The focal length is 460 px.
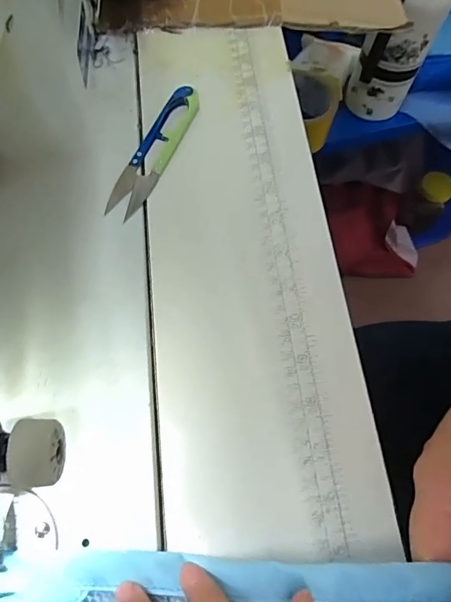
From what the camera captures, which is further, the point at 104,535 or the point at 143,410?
the point at 143,410

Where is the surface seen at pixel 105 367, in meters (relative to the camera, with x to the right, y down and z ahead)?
(-0.072, 0.040, 0.270)

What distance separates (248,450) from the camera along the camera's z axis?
25.4cm

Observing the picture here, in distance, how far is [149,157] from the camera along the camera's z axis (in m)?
0.332

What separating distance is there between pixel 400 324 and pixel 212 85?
12.03 inches

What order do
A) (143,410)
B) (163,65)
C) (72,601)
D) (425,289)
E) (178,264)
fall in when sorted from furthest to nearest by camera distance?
(425,289) → (163,65) → (178,264) → (143,410) → (72,601)

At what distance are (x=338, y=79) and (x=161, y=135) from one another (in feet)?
1.327

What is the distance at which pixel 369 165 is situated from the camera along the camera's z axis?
1.020m

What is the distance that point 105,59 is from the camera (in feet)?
1.228

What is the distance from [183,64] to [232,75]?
4.0cm

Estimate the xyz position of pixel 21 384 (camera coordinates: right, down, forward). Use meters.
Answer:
(-0.120, 0.049, 0.260)

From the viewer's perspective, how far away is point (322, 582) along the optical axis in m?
0.215

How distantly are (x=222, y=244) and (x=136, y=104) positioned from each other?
143mm

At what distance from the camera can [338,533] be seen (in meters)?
0.238

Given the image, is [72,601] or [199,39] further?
[199,39]

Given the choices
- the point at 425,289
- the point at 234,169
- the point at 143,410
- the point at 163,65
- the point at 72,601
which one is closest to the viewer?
the point at 72,601

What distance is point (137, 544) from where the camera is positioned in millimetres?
230

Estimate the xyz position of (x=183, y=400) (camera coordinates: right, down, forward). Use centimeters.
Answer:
(-2.4, 5.7, 26.2)

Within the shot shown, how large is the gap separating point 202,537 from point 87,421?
0.288 feet

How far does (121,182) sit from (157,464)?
0.192 m

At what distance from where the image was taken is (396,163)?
40.08 inches

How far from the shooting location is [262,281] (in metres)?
0.296

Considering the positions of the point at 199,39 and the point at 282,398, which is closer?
the point at 282,398
